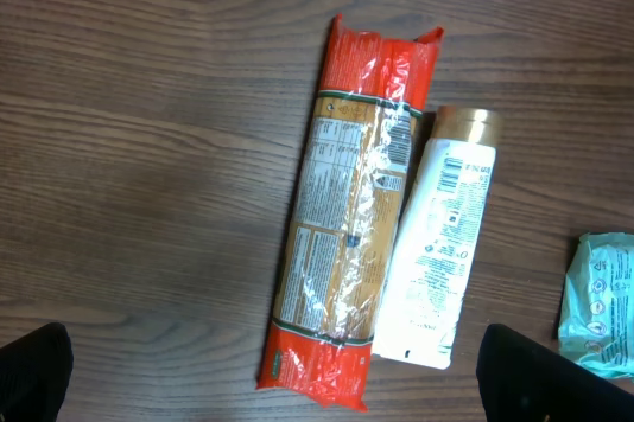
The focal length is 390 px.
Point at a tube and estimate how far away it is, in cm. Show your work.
Position in the image: (436, 243)
Endpoints: (408, 361), (465, 108)
Span in pixels = √((465 − 408)² + (361 − 108)²) = 259 px
Actual span ≈ 21.0 cm
Distance from the camera = focal length × actual span / span in pixels = 390 × 21.0 / 259 = 31.6 cm
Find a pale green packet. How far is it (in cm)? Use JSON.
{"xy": [602, 327], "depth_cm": 32.0}
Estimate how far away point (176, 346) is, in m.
0.33
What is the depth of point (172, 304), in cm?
32.4
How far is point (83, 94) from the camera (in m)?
0.30
